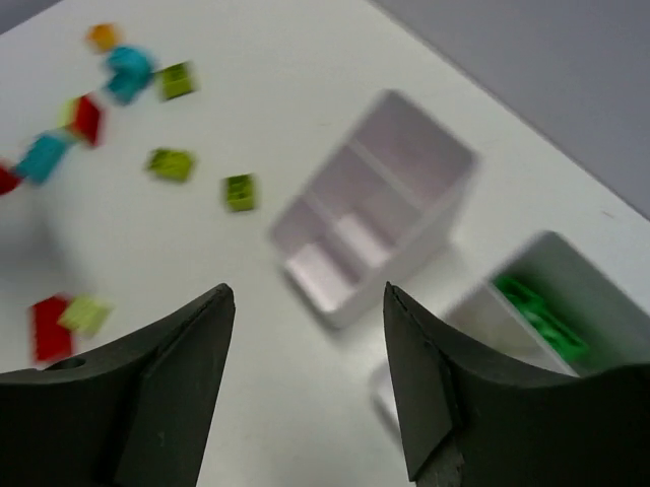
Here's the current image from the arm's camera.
[request] If the robot finishes with the small lime brick seen at (86, 314) and moves on to the green lego seen at (240, 187), is its sideways motion in the image to the right or left?
[reply] right
[request] Turn this picture through a full turn: is the small lime brick seen at (86, 314) then on the right or left of it?
[reply] left
